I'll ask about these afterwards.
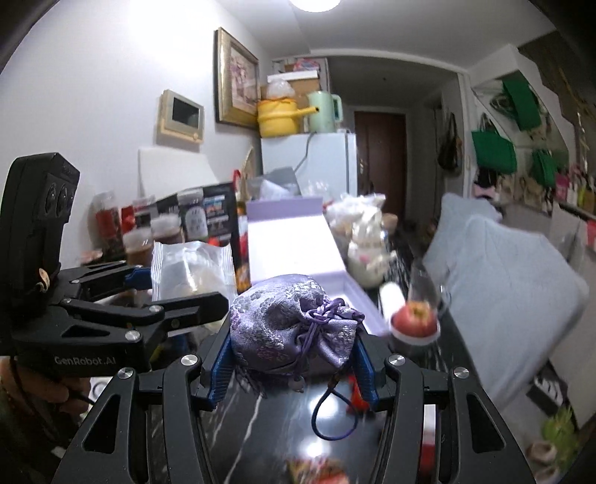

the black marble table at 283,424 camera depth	249 millimeters
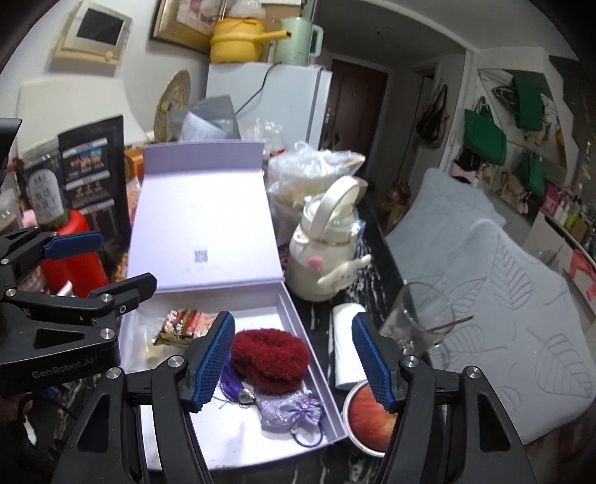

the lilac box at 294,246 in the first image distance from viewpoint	580 millimeters
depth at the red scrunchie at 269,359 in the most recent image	197 millimeters
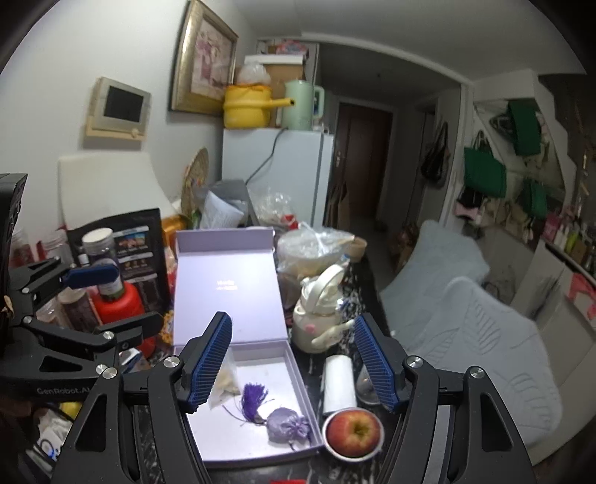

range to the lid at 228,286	463 millimeters
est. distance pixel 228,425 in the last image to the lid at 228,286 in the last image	277 millimeters
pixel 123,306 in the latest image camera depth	313 millimeters
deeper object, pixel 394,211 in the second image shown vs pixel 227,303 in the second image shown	Pixel 394,211 in the second image shown
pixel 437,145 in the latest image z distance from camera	1683 millimeters
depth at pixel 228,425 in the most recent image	291 millimeters
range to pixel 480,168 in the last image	1194 millimeters
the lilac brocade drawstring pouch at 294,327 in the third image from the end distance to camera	89 millimeters
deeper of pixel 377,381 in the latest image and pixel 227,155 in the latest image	Pixel 227,155 in the latest image
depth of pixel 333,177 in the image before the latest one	390 millimeters
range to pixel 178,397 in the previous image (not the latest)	57 millimeters
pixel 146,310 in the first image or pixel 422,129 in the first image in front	Pixel 146,310 in the first image
